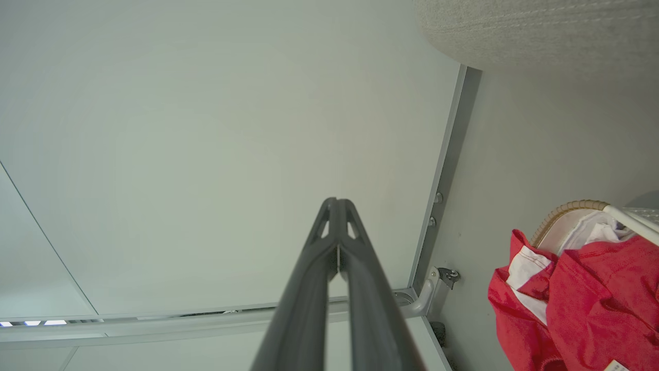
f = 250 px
How far is the seat at (x=541, y=31) from the point at (x=422, y=158) in inches? Tell me briefly. Answer: The distance is about 22.7 in.
Need depth of the seat at (x=541, y=31) from the camera. Give it in inches. Tell me briefly. Answer: About 6.6 in.
How far is the point at (x=538, y=129) from where the picture was taken in inches? Tell me briefly. Answer: I'd say 19.9 in.
What's the distance from my viewpoint to the point at (x=385, y=157) in inches? Tell me briefly. Answer: It's 28.3 in away.
